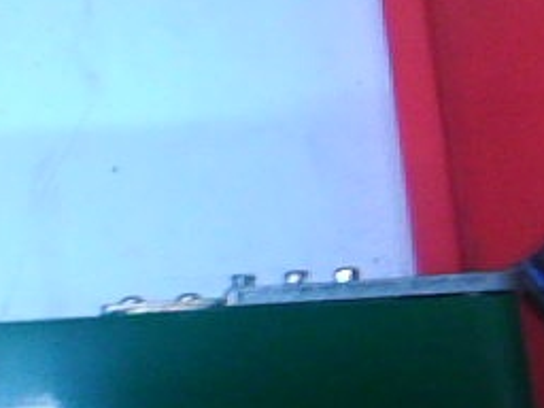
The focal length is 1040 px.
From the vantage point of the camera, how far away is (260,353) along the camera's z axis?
27.3cm

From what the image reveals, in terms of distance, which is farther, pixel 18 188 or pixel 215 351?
pixel 18 188

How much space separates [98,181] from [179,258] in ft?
0.12

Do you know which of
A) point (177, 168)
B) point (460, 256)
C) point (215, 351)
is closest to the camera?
point (215, 351)

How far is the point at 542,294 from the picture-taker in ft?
1.10

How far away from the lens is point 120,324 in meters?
0.27

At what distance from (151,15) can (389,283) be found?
0.458ft

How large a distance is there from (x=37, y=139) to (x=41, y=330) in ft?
0.33

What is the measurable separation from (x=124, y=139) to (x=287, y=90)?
58 mm

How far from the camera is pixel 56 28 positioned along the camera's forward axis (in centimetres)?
35.9

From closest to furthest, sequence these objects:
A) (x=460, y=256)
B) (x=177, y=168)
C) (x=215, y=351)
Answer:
(x=215, y=351), (x=460, y=256), (x=177, y=168)

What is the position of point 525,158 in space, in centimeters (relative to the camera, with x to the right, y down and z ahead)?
(8.2, -1.5, 36.4)

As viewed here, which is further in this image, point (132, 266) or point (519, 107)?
point (519, 107)

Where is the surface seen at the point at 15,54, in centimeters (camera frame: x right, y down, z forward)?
(-8.8, -5.2, 35.5)

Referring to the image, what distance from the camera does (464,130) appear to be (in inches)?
14.30

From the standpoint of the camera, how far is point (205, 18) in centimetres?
36.6

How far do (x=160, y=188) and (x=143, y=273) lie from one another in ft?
0.10

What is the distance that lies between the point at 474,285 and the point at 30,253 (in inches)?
5.64

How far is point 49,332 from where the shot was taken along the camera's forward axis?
0.27 m

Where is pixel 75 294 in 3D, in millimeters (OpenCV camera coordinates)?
(-64, 30, 339)

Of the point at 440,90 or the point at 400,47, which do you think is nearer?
the point at 400,47

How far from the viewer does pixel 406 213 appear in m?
0.36

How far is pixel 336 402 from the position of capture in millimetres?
273
